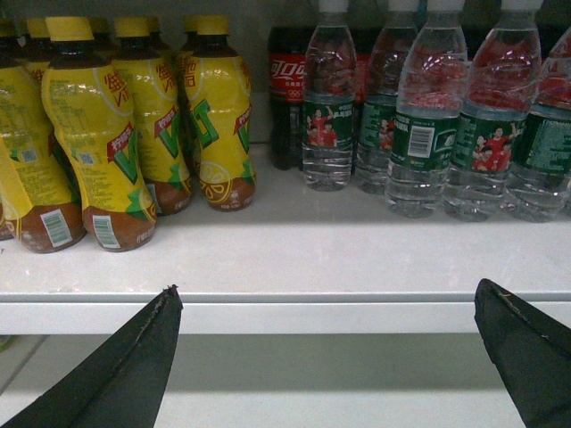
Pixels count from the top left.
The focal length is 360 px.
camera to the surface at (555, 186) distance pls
Roughly 37.1 cm.
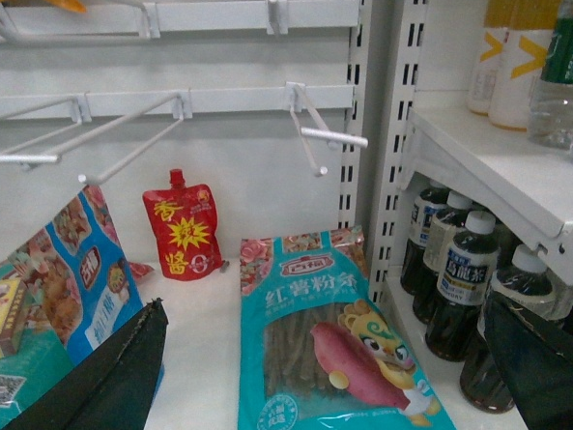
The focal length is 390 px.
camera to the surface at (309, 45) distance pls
Roughly 51.1 cm.
